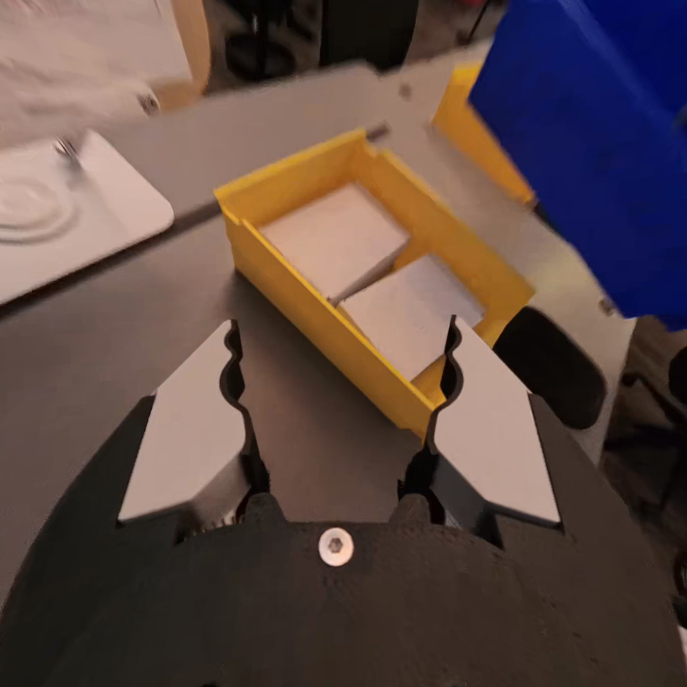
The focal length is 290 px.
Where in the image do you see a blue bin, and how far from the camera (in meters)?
(601,143), 0.225 meters

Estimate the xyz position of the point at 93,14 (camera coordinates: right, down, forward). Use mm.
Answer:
(-154, -203, 180)

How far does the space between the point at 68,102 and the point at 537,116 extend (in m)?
0.351

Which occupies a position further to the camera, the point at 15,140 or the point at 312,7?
the point at 312,7

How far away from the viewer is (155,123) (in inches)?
15.08

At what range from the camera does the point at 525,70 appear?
239 millimetres

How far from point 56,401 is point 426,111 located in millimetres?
837

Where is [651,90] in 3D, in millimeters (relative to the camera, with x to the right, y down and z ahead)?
(331, -273, 311)

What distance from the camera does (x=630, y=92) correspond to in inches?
7.74

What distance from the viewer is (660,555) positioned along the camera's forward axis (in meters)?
1.257

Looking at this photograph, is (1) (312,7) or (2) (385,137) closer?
(2) (385,137)

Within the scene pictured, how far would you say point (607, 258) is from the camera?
270 millimetres

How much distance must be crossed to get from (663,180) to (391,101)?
55.5 centimetres

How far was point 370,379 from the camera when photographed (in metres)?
0.284

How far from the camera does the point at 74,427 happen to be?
241 mm

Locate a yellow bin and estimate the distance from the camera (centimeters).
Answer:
[309,294], 24.9 centimeters

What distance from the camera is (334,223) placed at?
0.338m

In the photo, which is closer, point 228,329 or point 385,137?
point 228,329

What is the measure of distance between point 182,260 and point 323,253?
15.5 cm
